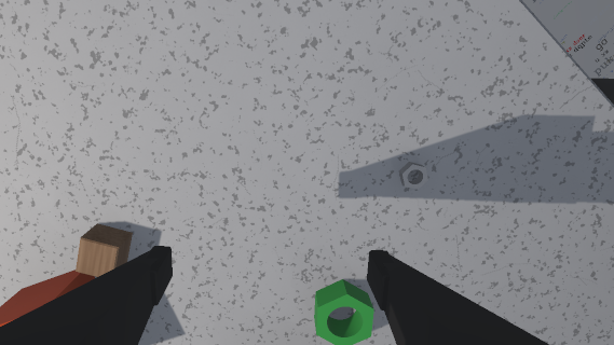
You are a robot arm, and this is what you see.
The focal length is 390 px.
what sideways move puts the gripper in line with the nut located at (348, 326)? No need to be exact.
47 millimeters right
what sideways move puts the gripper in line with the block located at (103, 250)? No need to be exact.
92 millimeters left
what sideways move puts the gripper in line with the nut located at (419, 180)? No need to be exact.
82 millimeters right
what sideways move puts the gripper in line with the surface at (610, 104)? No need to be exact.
178 millimeters right
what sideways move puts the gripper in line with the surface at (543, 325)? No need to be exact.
169 millimeters right
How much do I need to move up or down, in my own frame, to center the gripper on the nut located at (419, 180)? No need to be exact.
15 millimeters up
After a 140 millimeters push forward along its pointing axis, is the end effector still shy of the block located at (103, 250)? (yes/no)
No
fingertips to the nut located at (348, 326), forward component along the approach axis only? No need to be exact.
70 millimeters
